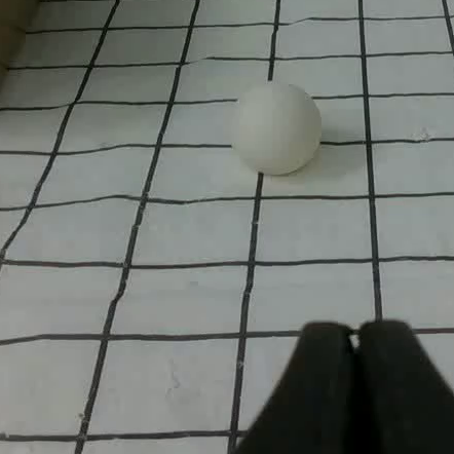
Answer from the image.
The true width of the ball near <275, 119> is 3.7 cm.
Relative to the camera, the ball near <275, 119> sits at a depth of 38.6 cm.
